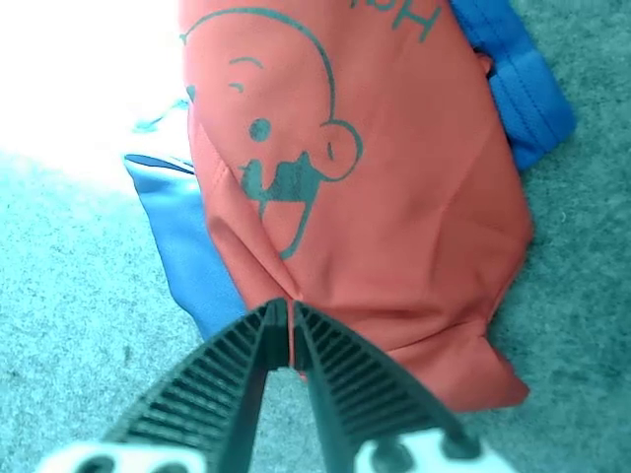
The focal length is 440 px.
Verify: the spot at pixel (x=517, y=306) has smaller depth from the camera than the spot at pixel (x=417, y=458).
1. No
2. Yes
1
which is deeper the spot at pixel (x=141, y=204) or the red shirt at (x=394, y=197)
1. the red shirt at (x=394, y=197)
2. the spot at pixel (x=141, y=204)
2
How far does the camera sit from the spot at pixel (x=91, y=282)?
1. 421 millimeters
2. 266 millimeters
2
